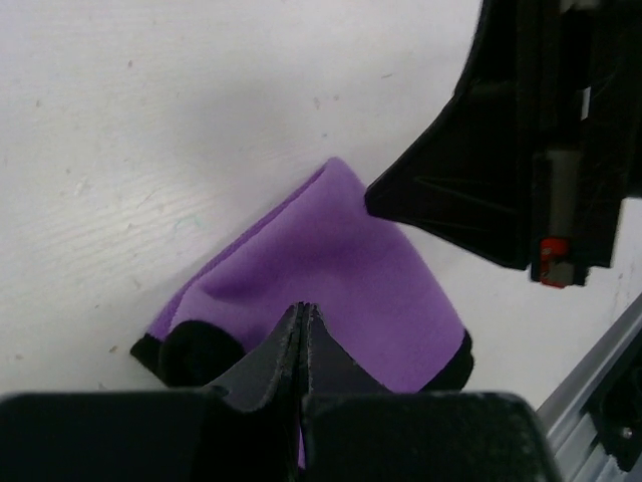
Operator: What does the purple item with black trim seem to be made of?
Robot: It seems to be made of soft fabric.
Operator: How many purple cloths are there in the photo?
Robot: There is one purple cloth.
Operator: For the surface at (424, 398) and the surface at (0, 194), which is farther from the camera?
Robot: the surface at (0, 194)
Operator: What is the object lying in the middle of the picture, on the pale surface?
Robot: A purple cloth with black edging
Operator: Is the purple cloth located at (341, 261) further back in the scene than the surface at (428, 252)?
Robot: no
